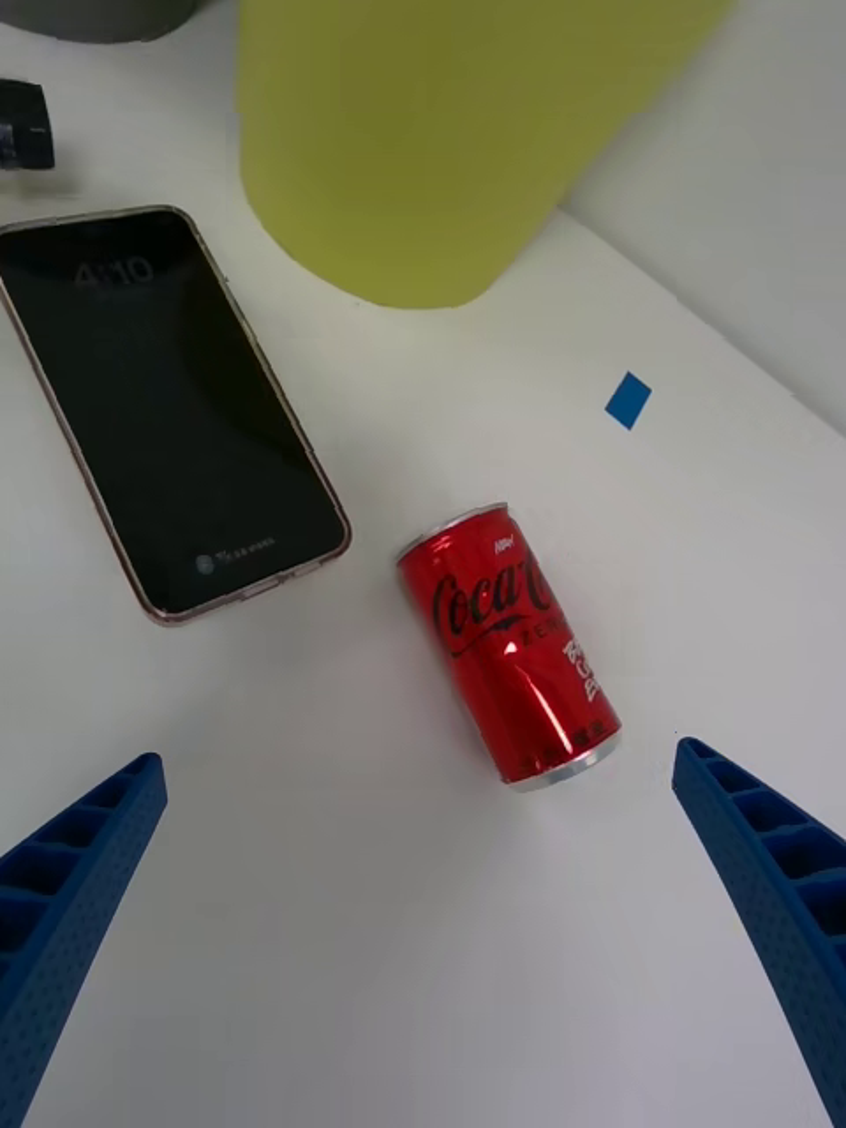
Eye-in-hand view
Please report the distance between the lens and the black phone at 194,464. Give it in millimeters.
248
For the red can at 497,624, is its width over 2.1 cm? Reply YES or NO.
YES
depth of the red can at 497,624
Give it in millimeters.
259
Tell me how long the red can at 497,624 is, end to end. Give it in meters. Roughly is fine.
0.10
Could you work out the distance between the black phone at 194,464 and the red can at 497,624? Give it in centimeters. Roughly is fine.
12
